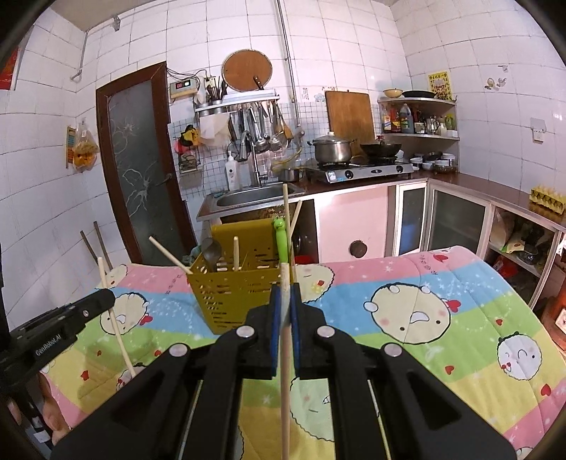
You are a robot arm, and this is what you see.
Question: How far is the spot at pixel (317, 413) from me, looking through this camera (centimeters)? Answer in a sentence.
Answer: Looking through the camera, the spot at pixel (317, 413) is about 18.8 cm away.

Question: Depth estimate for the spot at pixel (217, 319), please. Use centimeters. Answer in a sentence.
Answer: The camera is separated from the spot at pixel (217, 319) by 31.9 cm.

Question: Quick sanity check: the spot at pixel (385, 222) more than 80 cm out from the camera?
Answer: yes

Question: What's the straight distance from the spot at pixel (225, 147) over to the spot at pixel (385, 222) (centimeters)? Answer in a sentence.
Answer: The actual distance between the spot at pixel (225, 147) and the spot at pixel (385, 222) is close to 124.8 cm.

